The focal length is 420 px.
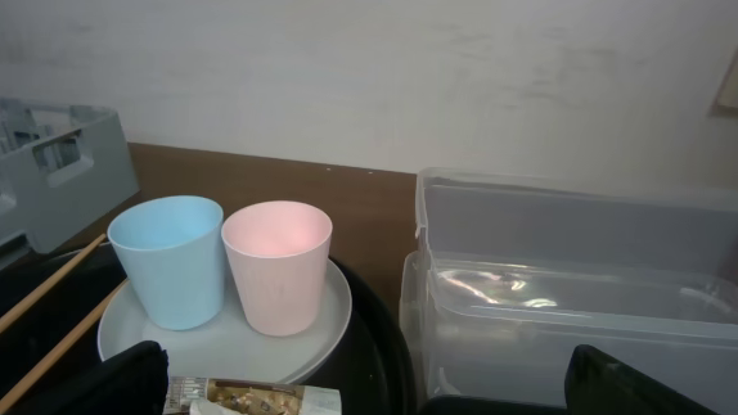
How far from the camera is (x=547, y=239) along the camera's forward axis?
0.40m

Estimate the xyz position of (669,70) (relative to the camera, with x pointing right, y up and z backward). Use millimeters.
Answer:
(372, 171, -519)

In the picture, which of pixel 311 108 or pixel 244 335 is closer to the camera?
pixel 244 335

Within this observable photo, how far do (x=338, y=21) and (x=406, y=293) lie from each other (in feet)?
1.23

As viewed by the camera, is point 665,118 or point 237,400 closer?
point 237,400

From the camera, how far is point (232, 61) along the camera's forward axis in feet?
1.97

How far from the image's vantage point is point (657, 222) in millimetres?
385

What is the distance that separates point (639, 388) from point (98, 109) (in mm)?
590

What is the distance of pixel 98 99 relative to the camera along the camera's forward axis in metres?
0.67

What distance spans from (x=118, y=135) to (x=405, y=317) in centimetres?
39.9

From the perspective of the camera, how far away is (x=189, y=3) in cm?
57.0

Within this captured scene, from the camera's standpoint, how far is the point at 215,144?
673 mm

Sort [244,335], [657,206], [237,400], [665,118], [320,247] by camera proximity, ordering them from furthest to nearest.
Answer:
[665,118], [657,206], [244,335], [320,247], [237,400]

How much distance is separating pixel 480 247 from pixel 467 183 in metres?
0.08

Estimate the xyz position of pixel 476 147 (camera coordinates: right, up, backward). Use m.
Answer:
(0.155, 0.087, -0.608)

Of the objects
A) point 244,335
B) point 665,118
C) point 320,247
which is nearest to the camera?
point 320,247

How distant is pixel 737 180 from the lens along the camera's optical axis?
0.57 m

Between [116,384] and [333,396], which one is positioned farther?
[333,396]

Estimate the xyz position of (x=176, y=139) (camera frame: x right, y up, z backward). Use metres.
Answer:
(-0.316, 0.112, -0.680)

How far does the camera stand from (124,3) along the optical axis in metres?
0.58

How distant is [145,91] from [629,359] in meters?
0.70

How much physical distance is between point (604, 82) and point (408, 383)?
472 mm

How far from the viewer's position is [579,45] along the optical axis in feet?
1.71
